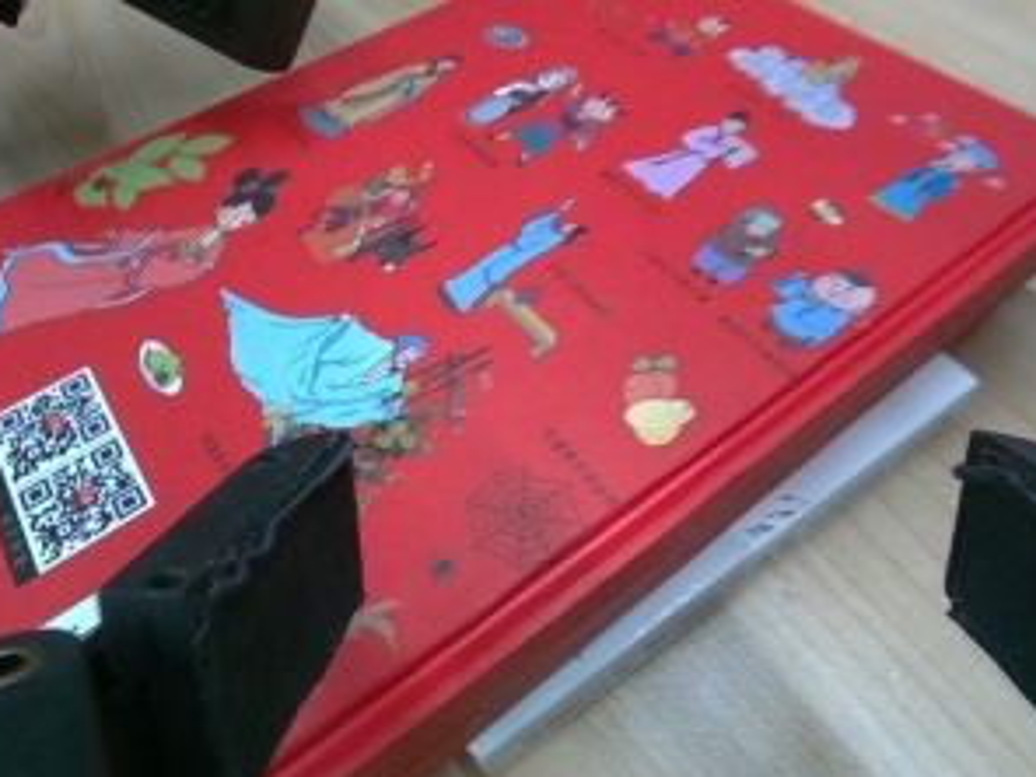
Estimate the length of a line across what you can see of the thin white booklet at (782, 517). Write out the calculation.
Physical span ≈ 12.7 cm
Edge pixels: (479, 768), (965, 367)
Apparent span = √((965 − 479)² + (768 − 367)²) = 630 px
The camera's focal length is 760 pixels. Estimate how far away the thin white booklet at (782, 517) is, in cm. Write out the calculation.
Distance from the camera = focal length × physical span ÷ apparent span = 760 × 12.7 ÷ 630 = 15.3 cm
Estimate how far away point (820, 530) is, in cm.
16.2
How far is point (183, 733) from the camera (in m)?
0.062
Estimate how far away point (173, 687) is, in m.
0.061
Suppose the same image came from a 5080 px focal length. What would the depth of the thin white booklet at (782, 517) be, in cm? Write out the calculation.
Distance from the camera = focal length × physical span ÷ apparent span = 5080 × 12.7 ÷ 630 = 102.4 cm
